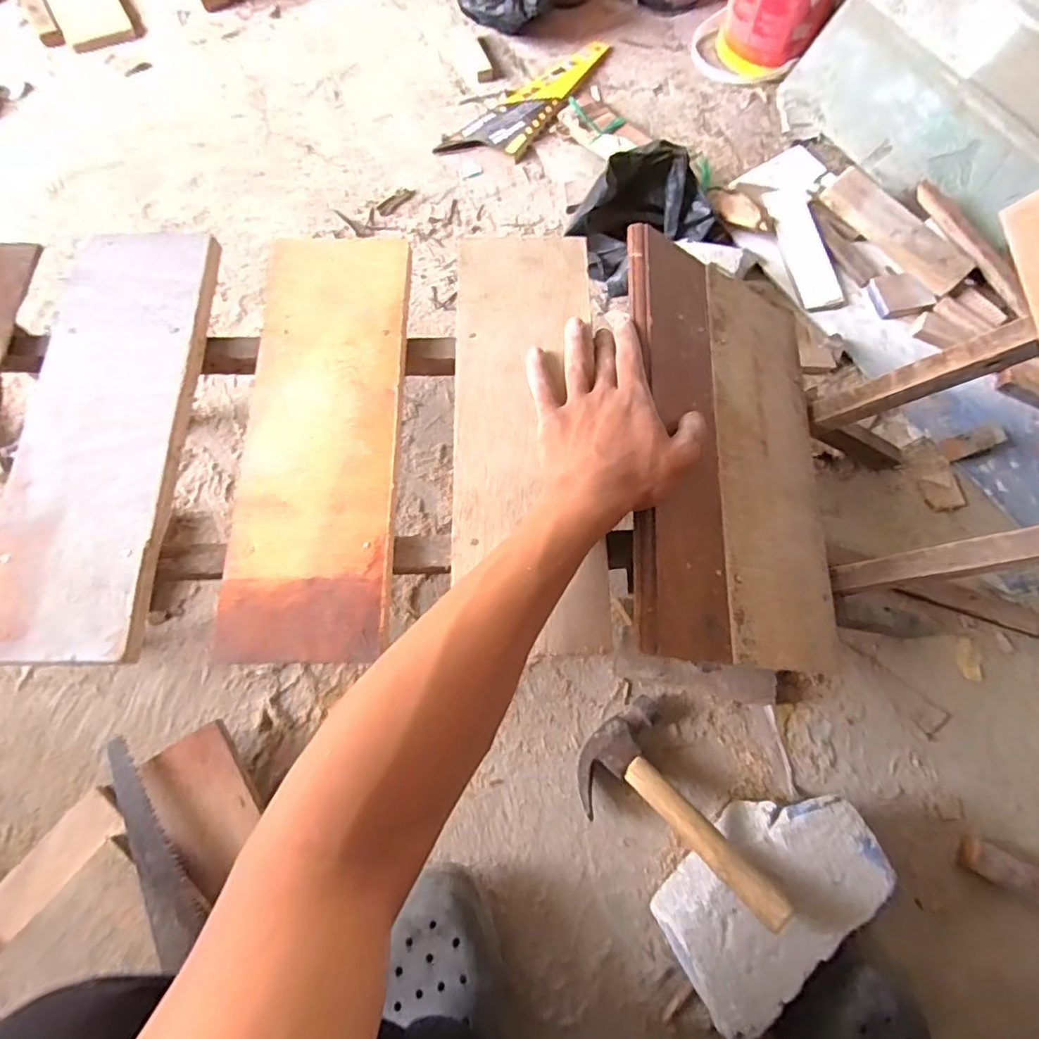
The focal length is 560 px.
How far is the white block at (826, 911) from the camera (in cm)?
53.8
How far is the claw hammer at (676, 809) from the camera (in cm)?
53.9
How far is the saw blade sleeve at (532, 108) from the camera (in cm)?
87.2
